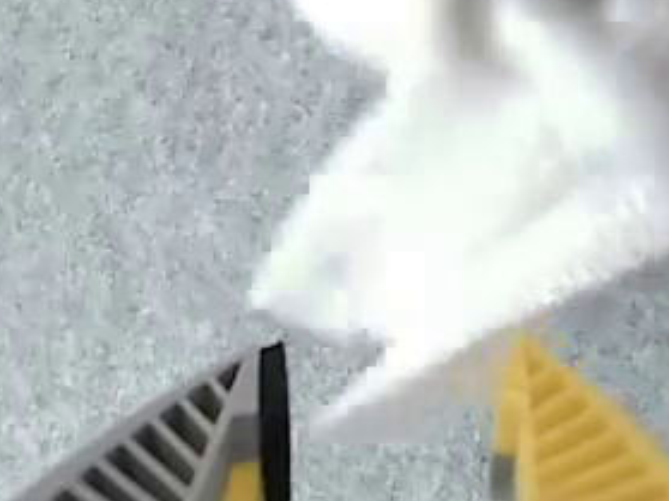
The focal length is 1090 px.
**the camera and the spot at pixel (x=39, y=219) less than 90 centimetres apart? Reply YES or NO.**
YES

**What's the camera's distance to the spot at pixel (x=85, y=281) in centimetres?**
~39.8 centimetres

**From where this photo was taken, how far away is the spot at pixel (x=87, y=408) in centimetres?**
~38.9 centimetres

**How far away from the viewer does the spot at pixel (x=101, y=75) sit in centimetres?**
~40.7 centimetres

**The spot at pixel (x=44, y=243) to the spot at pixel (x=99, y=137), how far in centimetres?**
~4.5 centimetres

